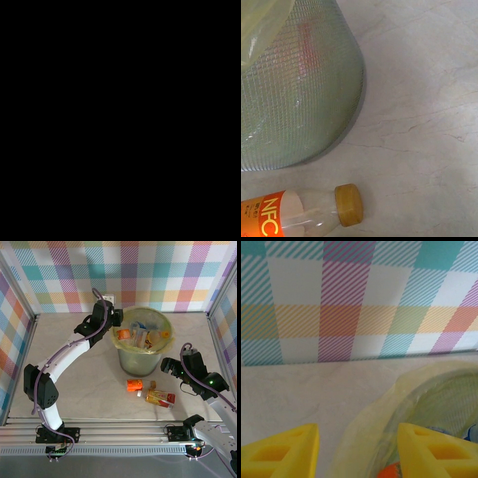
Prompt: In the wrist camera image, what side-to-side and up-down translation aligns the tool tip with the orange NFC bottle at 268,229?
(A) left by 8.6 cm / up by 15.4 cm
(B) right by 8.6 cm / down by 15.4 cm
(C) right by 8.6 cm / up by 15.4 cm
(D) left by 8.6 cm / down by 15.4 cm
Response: D

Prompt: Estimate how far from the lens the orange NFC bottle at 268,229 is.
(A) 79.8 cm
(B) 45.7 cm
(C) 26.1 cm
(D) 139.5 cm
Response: C

